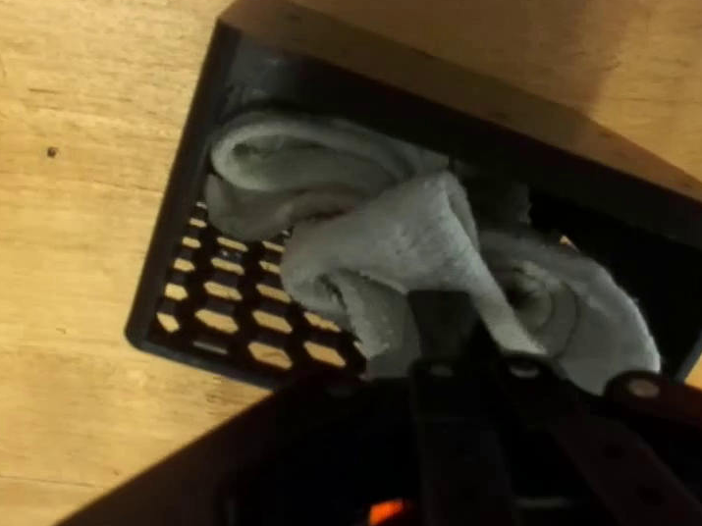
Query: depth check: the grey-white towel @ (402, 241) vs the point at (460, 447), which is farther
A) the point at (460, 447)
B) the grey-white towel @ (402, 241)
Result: B)
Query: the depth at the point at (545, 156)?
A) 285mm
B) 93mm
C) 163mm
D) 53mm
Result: C)
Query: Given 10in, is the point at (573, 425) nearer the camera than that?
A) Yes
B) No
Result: A)
